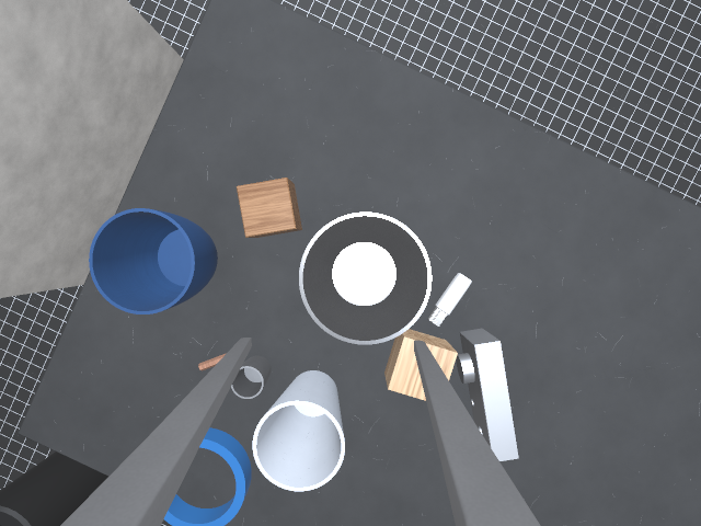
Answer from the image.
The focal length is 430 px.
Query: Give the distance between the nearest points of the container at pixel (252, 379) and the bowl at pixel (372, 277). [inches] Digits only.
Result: 3
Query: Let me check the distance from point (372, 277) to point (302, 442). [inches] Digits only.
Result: 6
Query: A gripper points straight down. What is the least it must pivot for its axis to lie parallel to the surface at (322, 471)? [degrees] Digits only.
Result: 6
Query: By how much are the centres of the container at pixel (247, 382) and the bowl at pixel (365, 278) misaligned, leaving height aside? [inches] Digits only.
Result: 6
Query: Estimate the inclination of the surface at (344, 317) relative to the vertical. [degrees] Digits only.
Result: 25
